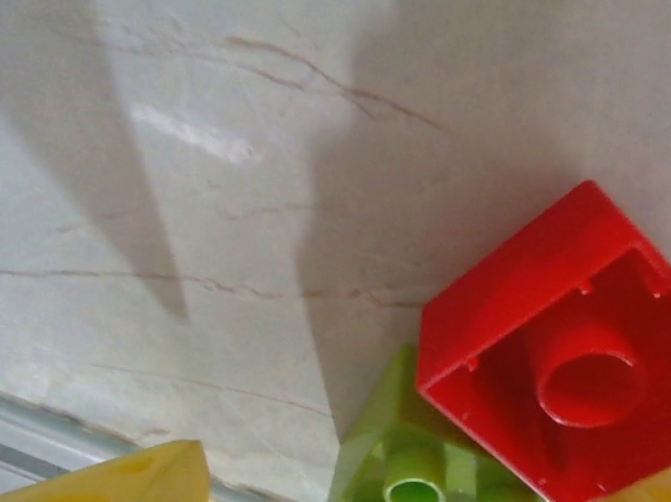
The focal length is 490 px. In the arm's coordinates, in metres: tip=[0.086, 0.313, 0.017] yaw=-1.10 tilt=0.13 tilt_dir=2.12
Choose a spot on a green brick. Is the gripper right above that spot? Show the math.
Green brick: pixel (420, 496)
Going straight down, the gripper lands at: (374, 463)
Error right in the image: about 0.009 m
Error up in the image: about 0.006 m (as if seen from straight overhead; perspective puts the point's pixel below the landing spot)
Image right, in the arm's axes = (cos(yaw), sin(yaw)) = (cos(-1.10), sin(-1.10)) = (0.454, -0.891)
Image up, in the arm's axes = (-sin(yaw), cos(yaw)) = (0.891, 0.454)
Move = error right * image right + error up * image up = 0.009 * (0.454, -0.891) + 0.006 * (0.891, 0.454) = (0.009, -0.005) m
Target = tip + move = (0.086, 0.313) + (0.009, -0.005) = (0.095, 0.308) m
Length of the move = sqrt(0.009^2 + (-0.005)^2) = 0.010 m
Lined up (within 0.02 m)? 0.010 < 0.02, so yes
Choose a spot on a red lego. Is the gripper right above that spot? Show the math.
Red lego: pixel (570, 352)
Going straight down, the gripper lands at: (374, 463)
Error right in the image: about 0.025 m
Error up in the image: about 0.039 m
Image right, in the arm's axes = (cos(yaw), sin(yaw)) = (cos(-1.10), sin(-1.10)) = (0.454, -0.891)
Image up, in the arm's axes = (-sin(yaw), cos(yaw)) = (0.891, 0.454)
Move = error right * image right + error up * image up = 0.025 * (0.454, -0.891) + 0.039 * (0.891, 0.454) = (0.046, -0.005) m
Target = tip + move = (0.086, 0.313) + (0.046, -0.005) = (0.132, 0.308) m
Length of the move = sqrt(0.046^2 + (-0.005)^2) = 0.046 m
Lined up (within 0.02 m)? 0.046 >= 0.02, so no
